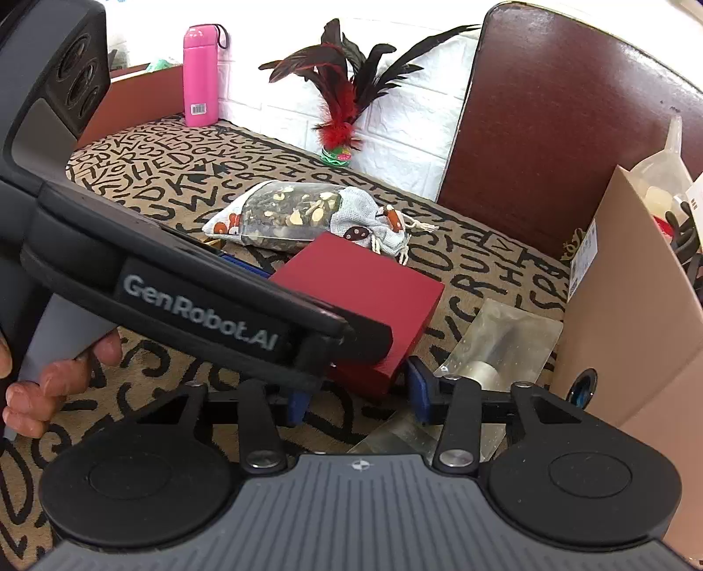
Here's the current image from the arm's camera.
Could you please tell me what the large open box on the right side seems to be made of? It seems to be made of cardboard.
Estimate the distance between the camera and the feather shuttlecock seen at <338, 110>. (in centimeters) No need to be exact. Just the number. 36
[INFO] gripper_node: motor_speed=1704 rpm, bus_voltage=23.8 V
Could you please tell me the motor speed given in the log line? 1704 rpm
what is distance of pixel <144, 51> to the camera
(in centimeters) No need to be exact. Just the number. 57
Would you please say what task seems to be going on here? Gripping a red box
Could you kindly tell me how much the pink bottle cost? Can't tell from the photo.
